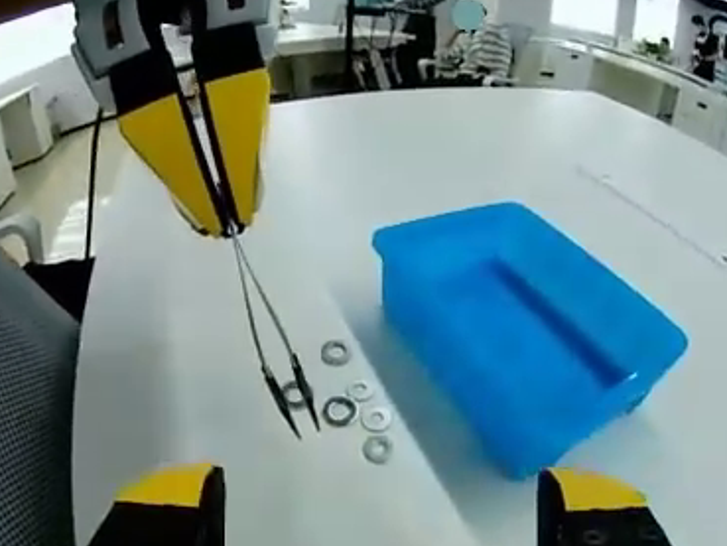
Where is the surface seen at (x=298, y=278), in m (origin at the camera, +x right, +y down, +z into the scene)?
(-0.049, 0.004, 0.308)

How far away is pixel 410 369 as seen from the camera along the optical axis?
0.24m

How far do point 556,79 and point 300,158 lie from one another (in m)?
3.31

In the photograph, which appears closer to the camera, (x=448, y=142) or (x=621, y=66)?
(x=448, y=142)

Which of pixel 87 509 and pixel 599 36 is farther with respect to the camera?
pixel 599 36

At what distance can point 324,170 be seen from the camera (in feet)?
1.54

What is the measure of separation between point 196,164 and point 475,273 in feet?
0.78

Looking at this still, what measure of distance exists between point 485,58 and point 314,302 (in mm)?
2149

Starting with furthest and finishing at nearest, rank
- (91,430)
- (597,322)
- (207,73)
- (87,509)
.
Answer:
1. (597,322)
2. (91,430)
3. (87,509)
4. (207,73)

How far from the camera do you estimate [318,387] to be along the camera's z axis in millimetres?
228

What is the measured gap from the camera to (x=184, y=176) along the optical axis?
0.368 feet

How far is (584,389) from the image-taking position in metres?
0.22

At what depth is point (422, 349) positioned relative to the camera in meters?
0.24

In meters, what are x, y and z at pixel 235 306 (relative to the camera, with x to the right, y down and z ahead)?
(-0.090, 0.023, 0.282)

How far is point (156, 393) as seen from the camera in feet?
0.72

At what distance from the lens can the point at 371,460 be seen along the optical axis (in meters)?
0.19

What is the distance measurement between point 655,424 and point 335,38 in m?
2.19

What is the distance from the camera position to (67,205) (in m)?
2.08

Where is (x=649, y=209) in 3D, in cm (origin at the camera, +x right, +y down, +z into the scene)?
(33.9, -7.9, 40.8)

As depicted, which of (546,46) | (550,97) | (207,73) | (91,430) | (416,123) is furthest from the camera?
(546,46)

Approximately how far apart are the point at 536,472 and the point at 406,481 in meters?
0.06

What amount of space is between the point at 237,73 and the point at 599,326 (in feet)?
0.80
